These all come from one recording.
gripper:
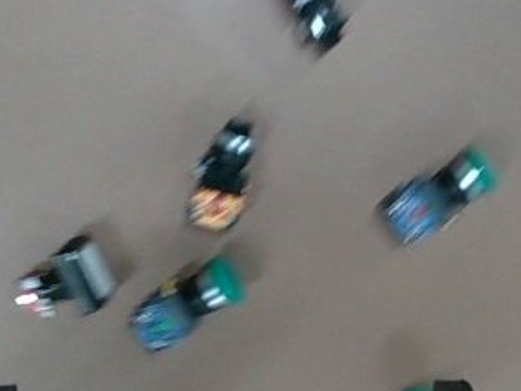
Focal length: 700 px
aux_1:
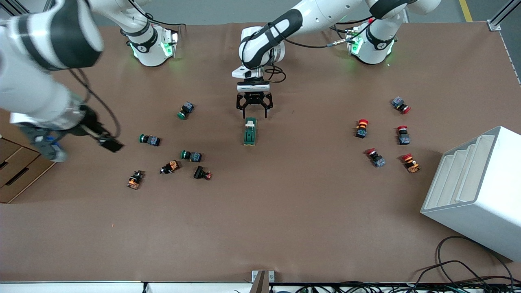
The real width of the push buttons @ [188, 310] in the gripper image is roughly 3.7 cm.
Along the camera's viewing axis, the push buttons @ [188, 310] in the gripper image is 50.6 cm out.
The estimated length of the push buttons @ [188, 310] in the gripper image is 8.6 cm.
